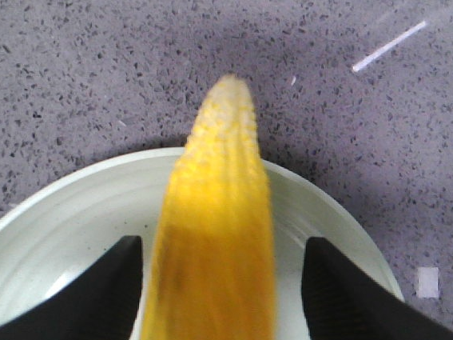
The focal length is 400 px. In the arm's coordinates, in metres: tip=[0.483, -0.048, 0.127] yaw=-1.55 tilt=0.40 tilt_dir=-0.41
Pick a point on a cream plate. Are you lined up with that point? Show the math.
Cream plate: at (53, 235)
Spot straight below the gripper: (227, 265)
Error right in the image ≈ -0.061 m
Error up in the image ≈ 0.000 m
Image right, in the arm's axes = (cos(yaw), sin(yaw)) = (cos(-1.55), sin(-1.55)) = (0.021, -1.000)
Image up, in the arm's axes = (-sin(yaw), cos(yaw)) = (1.000, 0.021)
Move = error right × image right + error up × image up = -0.061 × (0.021, -1.000) + 0.000 × (1.000, 0.021) = (-0.001, 0.061) m
Target = tip + move = (0.483, -0.048) + (-0.001, 0.061) = (0.482, 0.013) m
Distance to move = √((-0.001)² + 0.061²) = 0.061 m
Lined up (within 0.02 m)? 0.061 ≥ 0.02, so no
